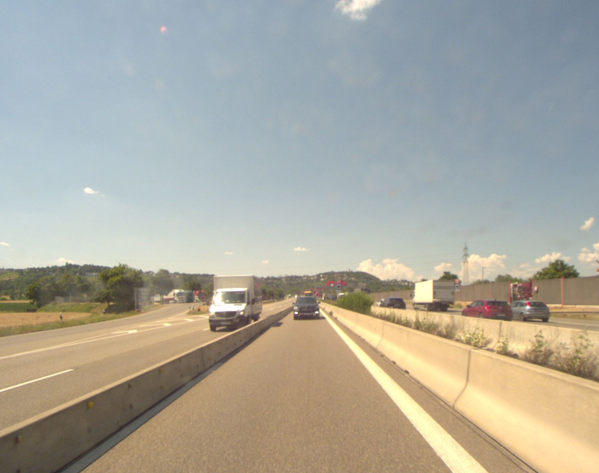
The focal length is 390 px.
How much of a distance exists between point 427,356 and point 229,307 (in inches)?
574

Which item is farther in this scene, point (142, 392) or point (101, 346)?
point (101, 346)

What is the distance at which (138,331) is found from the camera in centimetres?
2282

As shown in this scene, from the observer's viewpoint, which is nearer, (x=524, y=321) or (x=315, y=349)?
(x=315, y=349)

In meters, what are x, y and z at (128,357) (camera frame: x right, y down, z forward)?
(-5.34, 3.80, 11.76)

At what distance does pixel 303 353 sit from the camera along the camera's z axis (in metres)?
11.2

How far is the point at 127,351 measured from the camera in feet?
43.6

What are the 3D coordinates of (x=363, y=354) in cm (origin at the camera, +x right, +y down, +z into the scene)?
(189, 340, 1074)

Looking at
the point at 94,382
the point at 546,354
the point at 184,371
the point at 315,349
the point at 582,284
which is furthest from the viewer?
the point at 582,284

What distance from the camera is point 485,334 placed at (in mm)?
10635

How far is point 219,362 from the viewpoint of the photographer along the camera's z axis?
9464 mm

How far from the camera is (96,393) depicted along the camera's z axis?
7.08 m

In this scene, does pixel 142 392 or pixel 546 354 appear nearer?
pixel 142 392

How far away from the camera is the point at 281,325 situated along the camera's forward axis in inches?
904

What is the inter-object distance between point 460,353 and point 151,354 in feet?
31.2

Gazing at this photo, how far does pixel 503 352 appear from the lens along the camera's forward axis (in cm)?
900

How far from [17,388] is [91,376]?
146 centimetres

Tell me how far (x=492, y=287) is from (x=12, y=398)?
66.1 meters

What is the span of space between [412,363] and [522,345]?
341 centimetres

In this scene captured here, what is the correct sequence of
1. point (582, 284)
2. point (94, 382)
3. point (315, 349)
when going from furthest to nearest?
point (582, 284) > point (315, 349) > point (94, 382)

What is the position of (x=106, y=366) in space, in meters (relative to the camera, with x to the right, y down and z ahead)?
(-5.23, 3.54, 10.18)

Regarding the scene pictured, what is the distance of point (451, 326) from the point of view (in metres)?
13.1

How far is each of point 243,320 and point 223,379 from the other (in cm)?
1148
